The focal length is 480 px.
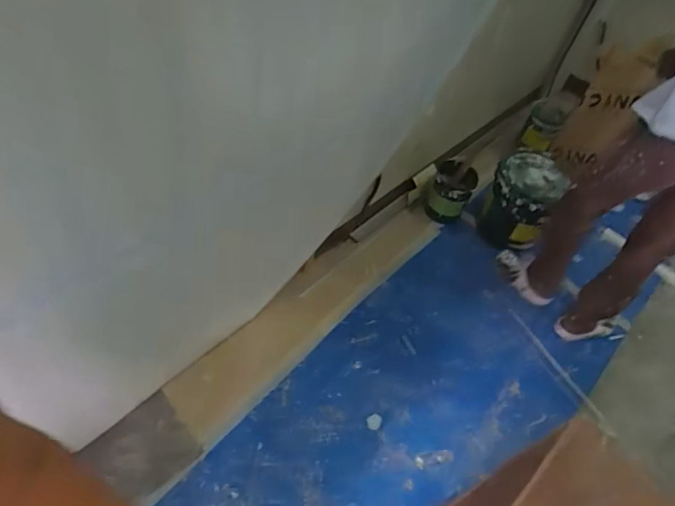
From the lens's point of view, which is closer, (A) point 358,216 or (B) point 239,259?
(B) point 239,259

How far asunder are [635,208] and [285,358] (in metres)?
1.652

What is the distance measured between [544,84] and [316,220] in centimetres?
171.3

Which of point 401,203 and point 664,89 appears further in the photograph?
point 401,203

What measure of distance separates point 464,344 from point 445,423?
0.953 feet

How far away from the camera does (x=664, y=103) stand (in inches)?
42.71

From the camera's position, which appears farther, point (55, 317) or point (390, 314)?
point (390, 314)

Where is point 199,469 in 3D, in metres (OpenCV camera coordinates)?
(-0.383, 0.602, 1.339)

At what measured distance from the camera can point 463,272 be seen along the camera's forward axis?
5.940 feet

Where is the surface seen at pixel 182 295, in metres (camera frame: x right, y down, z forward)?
(-0.436, 0.121, 1.360)

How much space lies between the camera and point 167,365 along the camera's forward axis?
1449 millimetres

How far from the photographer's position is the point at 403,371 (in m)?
1.600

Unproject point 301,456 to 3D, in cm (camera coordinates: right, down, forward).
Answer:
(-10.4, 58.7, 139.3)

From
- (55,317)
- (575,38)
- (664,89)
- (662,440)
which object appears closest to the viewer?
(664,89)

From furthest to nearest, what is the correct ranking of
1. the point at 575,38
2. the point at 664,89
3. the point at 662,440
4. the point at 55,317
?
the point at 575,38 > the point at 662,440 > the point at 55,317 > the point at 664,89

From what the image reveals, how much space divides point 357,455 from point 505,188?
1.033m

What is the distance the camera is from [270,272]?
1.350 metres

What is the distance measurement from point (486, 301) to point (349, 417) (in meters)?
0.666

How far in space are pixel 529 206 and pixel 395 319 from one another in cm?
60.2

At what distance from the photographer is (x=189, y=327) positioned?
4.793 ft

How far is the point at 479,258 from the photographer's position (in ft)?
6.038

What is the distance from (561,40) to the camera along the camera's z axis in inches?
83.42

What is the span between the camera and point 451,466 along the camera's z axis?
1.436 m
